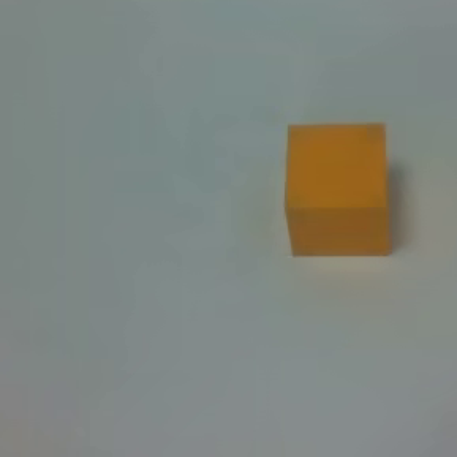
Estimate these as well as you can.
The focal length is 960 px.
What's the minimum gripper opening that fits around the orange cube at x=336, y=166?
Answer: 39 mm
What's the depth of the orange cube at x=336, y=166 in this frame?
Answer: 387 mm
